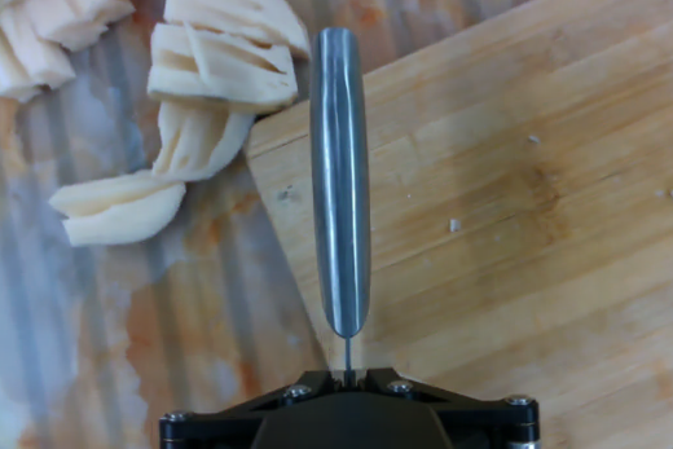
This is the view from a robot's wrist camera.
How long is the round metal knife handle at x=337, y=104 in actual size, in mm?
86 mm

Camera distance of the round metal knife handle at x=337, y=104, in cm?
15.9 cm

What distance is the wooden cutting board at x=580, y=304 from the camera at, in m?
0.300 m

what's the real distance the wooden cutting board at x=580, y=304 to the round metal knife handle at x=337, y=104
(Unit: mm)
199 mm

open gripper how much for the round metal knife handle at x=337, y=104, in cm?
1.5 cm

